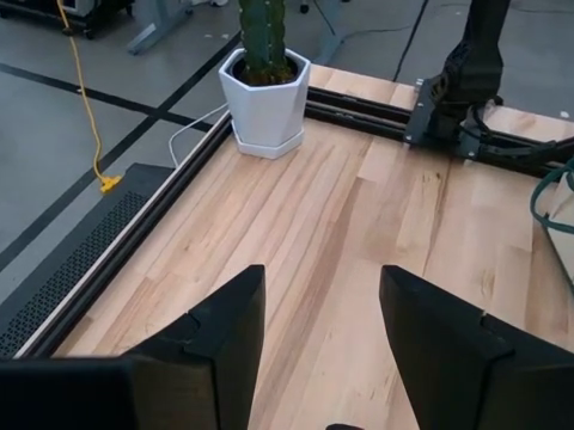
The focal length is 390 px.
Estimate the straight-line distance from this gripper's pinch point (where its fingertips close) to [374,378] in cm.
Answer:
38.5

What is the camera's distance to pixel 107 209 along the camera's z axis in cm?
81.5

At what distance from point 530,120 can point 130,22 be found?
9.670 ft

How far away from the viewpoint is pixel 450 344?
0.07 meters

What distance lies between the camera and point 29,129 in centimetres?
208.0

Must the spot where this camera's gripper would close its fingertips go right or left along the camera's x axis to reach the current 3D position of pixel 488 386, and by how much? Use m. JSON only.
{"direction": "right", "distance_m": 0.019}

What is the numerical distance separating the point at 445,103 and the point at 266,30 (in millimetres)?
308

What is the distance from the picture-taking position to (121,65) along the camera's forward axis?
249.2 centimetres

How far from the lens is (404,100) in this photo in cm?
77.6

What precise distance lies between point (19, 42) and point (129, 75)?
0.96 m

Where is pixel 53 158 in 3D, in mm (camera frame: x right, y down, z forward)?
(-1171, -284, 1935)

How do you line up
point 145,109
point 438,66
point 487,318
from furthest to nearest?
point 438,66 → point 145,109 → point 487,318

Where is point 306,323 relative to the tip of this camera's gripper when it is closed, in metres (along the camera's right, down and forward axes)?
(0.014, 0.116, 0.378)

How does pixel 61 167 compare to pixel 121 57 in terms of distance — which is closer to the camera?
pixel 61 167

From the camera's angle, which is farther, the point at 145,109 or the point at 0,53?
the point at 0,53

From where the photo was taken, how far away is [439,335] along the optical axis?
71 millimetres

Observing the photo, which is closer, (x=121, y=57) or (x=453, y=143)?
(x=453, y=143)

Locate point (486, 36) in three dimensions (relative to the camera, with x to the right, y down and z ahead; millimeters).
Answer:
(275, -247, 530)

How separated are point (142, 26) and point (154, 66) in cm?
58.5

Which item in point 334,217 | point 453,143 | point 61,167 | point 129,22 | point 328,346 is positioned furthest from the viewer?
point 129,22

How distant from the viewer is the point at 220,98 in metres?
2.25

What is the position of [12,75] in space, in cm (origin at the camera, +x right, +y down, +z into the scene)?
(-170.7, -86.6, 240.2)

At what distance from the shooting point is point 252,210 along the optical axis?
606 mm

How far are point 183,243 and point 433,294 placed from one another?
20.46 inches

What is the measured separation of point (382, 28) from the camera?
9.036 feet

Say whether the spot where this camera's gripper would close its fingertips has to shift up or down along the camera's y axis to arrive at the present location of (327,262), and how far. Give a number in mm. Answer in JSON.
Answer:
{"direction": "down", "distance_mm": 46}

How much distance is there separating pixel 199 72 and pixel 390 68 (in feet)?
3.93
